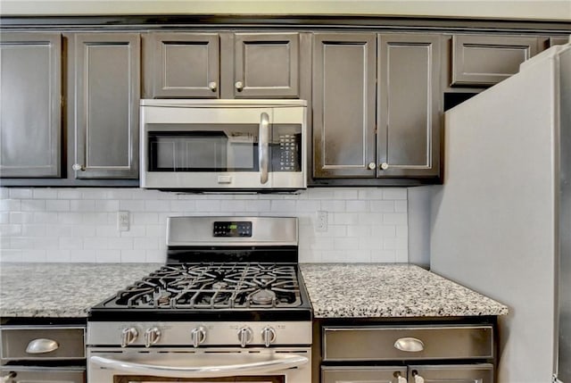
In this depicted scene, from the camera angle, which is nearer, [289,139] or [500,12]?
[289,139]

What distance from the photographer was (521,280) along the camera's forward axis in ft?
3.67

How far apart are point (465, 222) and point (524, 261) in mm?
375

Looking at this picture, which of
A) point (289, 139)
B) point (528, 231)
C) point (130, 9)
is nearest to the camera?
point (528, 231)

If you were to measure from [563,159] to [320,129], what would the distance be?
93 cm

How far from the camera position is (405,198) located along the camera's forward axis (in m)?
1.91

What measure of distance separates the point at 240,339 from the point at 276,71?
122 centimetres

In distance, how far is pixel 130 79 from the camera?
1.58 meters

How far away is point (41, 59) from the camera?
1.58 m

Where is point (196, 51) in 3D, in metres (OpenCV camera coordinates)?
(-0.44, -0.70, 1.58)

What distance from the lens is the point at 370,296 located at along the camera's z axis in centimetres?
129

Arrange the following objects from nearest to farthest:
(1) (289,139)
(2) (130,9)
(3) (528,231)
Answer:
(3) (528,231), (1) (289,139), (2) (130,9)

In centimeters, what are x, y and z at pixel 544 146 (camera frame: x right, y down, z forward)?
(83, -14, 102)

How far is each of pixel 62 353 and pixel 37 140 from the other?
3.36 ft

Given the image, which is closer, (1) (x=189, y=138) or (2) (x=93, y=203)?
(1) (x=189, y=138)

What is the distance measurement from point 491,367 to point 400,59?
1396 mm

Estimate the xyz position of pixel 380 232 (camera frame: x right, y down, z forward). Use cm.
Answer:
(57, 25, 192)

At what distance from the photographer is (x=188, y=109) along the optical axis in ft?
4.95

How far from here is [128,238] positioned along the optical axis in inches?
74.8

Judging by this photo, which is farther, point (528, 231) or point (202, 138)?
point (202, 138)

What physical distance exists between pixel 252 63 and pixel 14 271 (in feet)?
5.59

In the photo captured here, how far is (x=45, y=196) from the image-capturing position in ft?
6.21

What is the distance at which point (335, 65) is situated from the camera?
1581mm
